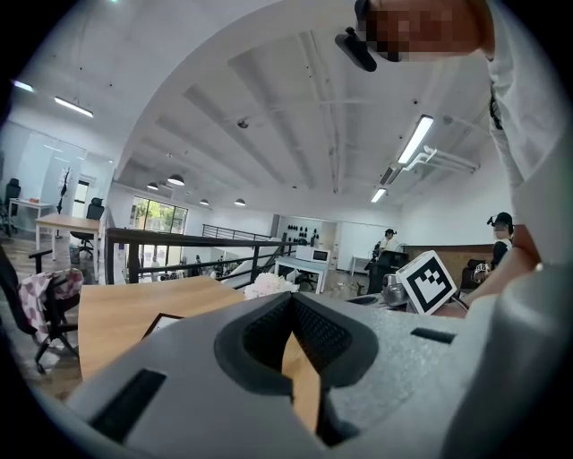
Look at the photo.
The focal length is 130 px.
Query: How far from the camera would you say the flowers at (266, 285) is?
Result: 0.30 m
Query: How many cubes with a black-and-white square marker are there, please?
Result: There is one cube with a black-and-white marker.
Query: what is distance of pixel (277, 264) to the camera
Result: 2.02 m
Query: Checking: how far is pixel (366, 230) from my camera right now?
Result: 5.29 m
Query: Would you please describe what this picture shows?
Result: This wide-angle view from a gripper shows a bright, open indoor space with wooden tables, office chairs, a dark railing, a marker cube and a few people, one of whom is close to the camera with a blurred face.
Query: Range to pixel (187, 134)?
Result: 3.08 m
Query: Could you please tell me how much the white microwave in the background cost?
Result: I'm sorry, but the microwave's price can't be told from this photo.
